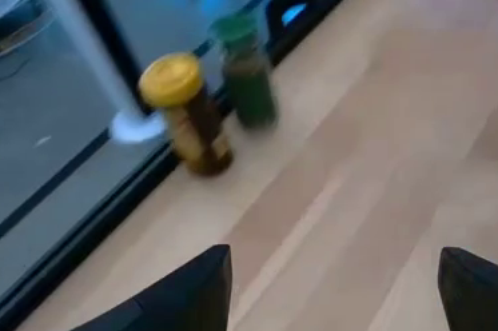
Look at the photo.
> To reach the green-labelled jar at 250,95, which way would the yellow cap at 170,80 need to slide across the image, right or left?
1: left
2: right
2: right
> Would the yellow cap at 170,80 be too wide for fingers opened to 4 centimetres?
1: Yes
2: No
1: Yes
